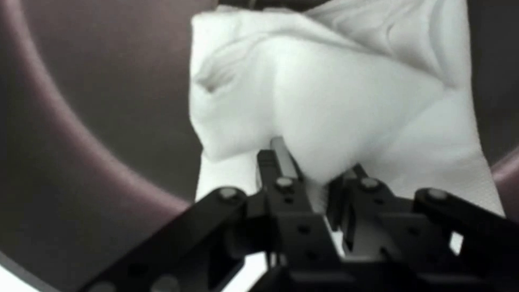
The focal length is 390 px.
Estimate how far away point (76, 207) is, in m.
0.190
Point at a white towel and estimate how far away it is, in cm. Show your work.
Pixel: (341, 76)
Endpoints: (196, 133), (470, 86)
Size in the image = √((470 - 196)² + (133 - 86)²) = 278 px
Physical size ≈ 11.1 cm
Depth = focal length × physical size / size in the image = 390 × 11.1 / 278 = 15.6 cm
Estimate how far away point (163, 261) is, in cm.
9.3
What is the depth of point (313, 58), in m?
0.149
